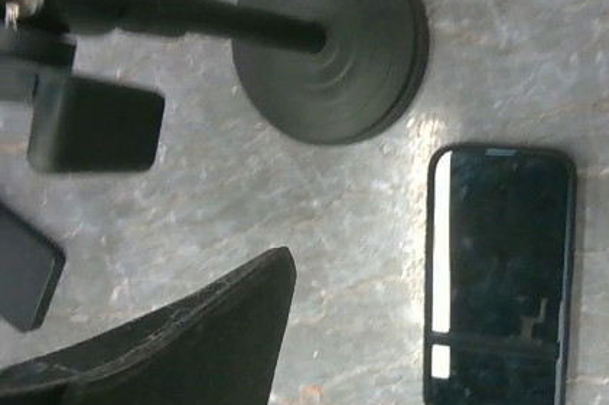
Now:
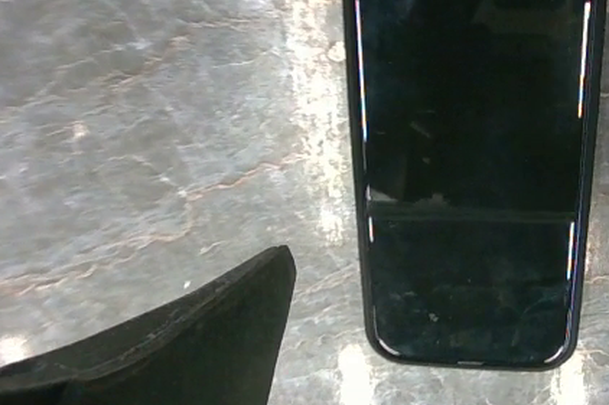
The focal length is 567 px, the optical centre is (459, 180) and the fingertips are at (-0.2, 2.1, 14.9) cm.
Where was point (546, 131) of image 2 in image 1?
[539, 273]
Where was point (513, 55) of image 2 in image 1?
[521, 226]
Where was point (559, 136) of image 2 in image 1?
[547, 278]
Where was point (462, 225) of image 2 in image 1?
[489, 331]
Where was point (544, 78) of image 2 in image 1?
[540, 240]
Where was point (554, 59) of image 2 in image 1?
[545, 230]
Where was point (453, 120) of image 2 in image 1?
[485, 260]
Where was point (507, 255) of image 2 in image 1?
[516, 352]
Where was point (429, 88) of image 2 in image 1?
[472, 242]
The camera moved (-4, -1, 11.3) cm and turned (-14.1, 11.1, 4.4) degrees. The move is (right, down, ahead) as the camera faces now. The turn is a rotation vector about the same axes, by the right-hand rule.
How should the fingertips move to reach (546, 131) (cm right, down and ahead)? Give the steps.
Match in image 1: (539, 273)
Lens distortion: small
With the camera's turn undone = (539, 273) rotated by (14.1, -11.1, -4.4) degrees = (429, 130)
Shift in x = 429 − 546 = -117 px
Pixels from centre = 429 − 459 = -30 px
Depth = (focal length × move right − pixels from centre × move ahead) / shift = (567 × (-4) − (-30) × 11.3) / (-117) = (-2268 − (-339)) / (-117) = -1929 / (-117) = 16.5 cm
Right of the camera = (x − centre x) × depth / focal length = (546 − 459) × 16.5 / 567 = 2.5 cm
Down from the camera = (y − centre y) × depth / focal length = (131 − 180) × 16.5 / 567 = -1.4 cm
Offset = (right, down, depth) − fingertips = (2.5, -1.4, 16.5) − (-0.2, 2.1, 14.9) = (2.7, -3.5, 1.6) cm
Is that point where the fingertips would close? no
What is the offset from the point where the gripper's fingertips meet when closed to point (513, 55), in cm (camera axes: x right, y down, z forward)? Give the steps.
Match in image 1: (521, 226)
Lens distortion: small
With the camera's turn undone = (521, 226) rotated by (14.1, -11.1, -4.4) degrees = (408, 85)
Shift in x = 408 − 513 = -105 px
Pixels from centre = 408 − 459 = -51 px
Depth = (focal length × move right − pixels from centre × move ahead) / shift = (567 × (-4) − (-51) × 11.3) / (-105) = (-2268 − (-576.3)) / (-105) = -1691.7 / (-105) = 16.1 cm
Right of the camera = (x − centre x) × depth / focal length = (513 − 459) × 16.1 / 567 = 1.5 cm
Down from the camera = (y − centre y) × depth / focal length = (55 − 180) × 16.1 / 567 = -3.5 cm
Offset = (right, down, depth) − fingertips = (1.5, -3.5, 16.1) − (-0.2, 2.1, 14.9) = (1.7, -5.6, 1.2) cm
Is that point where the fingertips would close? no
